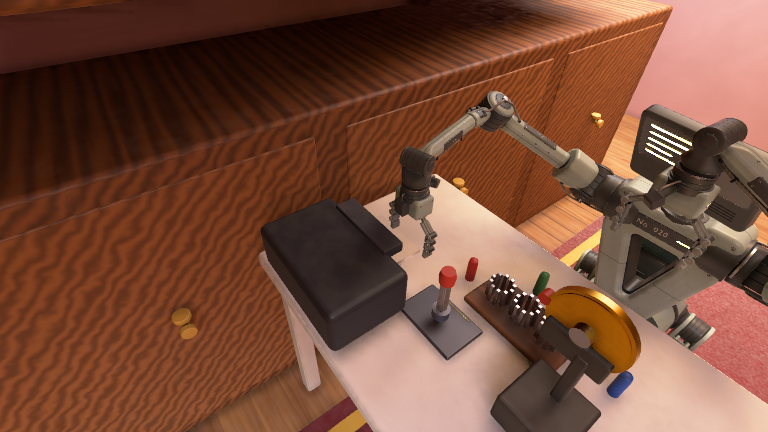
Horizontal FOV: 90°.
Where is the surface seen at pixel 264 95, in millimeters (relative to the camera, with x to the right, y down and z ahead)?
(-342, -345, 1107)

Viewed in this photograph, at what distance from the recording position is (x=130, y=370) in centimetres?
112.8

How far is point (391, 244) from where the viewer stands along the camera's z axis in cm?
93.6

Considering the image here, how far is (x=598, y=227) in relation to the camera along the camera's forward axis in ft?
7.729

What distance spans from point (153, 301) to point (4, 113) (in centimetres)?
61.0

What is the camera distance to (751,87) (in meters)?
2.804

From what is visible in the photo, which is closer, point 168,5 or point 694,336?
point 694,336

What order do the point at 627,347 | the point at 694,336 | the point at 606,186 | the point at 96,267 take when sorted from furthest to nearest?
the point at 694,336, the point at 606,186, the point at 96,267, the point at 627,347

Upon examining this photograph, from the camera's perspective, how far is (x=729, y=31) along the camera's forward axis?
2783 mm

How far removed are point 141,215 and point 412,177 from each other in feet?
2.073

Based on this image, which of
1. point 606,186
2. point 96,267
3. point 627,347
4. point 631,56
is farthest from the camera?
point 631,56

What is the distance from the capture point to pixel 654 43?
212.0 cm

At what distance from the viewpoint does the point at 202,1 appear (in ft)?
4.691

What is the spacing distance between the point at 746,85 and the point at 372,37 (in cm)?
299.3

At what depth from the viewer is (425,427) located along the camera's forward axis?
76.7 cm

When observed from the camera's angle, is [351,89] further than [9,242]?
Yes

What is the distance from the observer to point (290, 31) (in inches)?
61.40

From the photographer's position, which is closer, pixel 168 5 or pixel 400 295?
pixel 400 295

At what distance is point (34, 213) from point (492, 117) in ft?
3.384

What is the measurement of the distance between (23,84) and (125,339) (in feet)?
2.635

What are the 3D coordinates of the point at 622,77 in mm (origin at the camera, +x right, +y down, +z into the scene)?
(1290, -749, 2095)

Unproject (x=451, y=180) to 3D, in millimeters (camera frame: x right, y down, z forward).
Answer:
(282, -148, 1619)

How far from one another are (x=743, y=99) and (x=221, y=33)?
356.3 cm
